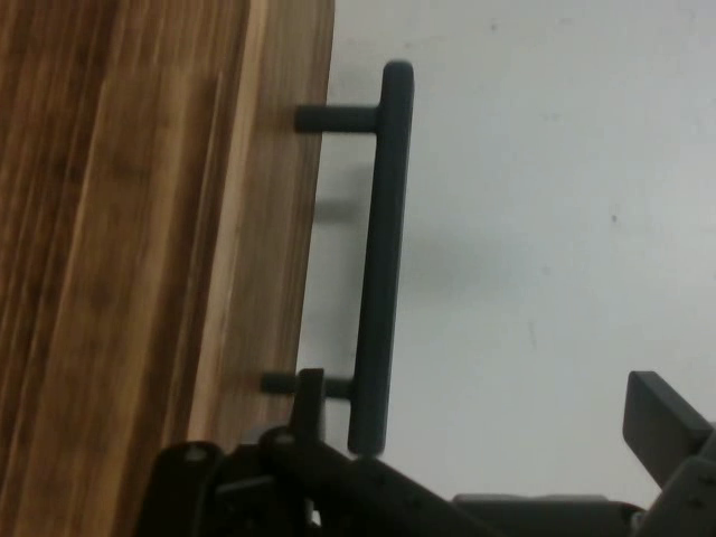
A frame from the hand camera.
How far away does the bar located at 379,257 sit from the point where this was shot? 294 millimetres
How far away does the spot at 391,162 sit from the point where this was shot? 303 millimetres
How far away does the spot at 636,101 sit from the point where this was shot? 363 millimetres
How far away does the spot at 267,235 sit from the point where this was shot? 293 millimetres
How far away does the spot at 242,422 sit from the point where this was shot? 268 millimetres
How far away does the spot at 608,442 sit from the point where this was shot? 322 millimetres
